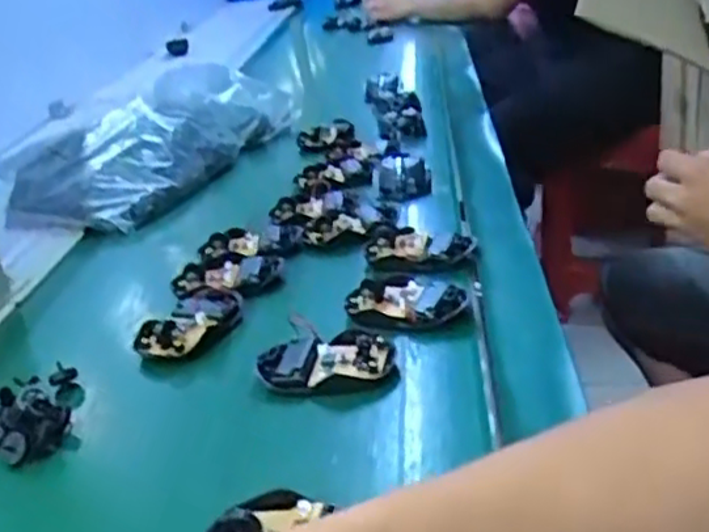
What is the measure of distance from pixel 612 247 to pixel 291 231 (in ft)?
5.375

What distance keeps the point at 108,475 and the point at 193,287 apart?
18.0 centimetres

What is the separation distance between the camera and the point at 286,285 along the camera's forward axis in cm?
69.3

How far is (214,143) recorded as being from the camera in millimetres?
1021

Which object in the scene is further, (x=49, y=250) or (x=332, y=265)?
(x=49, y=250)

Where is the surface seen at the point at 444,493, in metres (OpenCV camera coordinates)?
(0.033, 0.082, 0.288)

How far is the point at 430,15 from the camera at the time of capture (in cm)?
200.0

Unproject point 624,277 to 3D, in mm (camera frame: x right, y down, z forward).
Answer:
(330, 14, 971)

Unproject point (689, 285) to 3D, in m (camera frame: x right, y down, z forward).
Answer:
(0.375, 0.021, 0.883)

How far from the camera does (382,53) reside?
1798 millimetres

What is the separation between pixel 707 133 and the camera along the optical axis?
3.230ft

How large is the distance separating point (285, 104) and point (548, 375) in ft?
2.416

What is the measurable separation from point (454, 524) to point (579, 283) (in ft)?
5.978

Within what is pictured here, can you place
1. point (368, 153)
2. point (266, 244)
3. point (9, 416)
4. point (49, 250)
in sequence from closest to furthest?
point (9, 416) → point (266, 244) → point (49, 250) → point (368, 153)

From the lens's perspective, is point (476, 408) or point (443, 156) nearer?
point (476, 408)

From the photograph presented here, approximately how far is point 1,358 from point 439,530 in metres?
0.580

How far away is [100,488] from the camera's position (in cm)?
57.5

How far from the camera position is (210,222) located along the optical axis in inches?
39.58

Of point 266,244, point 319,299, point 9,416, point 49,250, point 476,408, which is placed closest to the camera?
point 476,408

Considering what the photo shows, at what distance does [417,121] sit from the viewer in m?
1.040

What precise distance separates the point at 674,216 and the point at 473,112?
0.452 metres

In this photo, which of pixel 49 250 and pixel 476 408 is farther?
pixel 49 250

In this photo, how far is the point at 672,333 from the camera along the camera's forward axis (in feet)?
2.982
